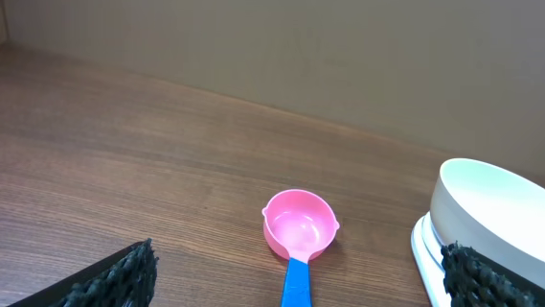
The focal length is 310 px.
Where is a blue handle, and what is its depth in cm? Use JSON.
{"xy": [294, 283], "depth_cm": 25.8}
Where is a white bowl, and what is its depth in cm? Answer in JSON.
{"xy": [496, 213], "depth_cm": 38.2}
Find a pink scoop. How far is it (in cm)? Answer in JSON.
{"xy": [301, 224], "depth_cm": 33.4}
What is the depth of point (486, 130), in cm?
63.0
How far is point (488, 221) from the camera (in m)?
0.382
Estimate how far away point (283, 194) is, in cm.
32.4
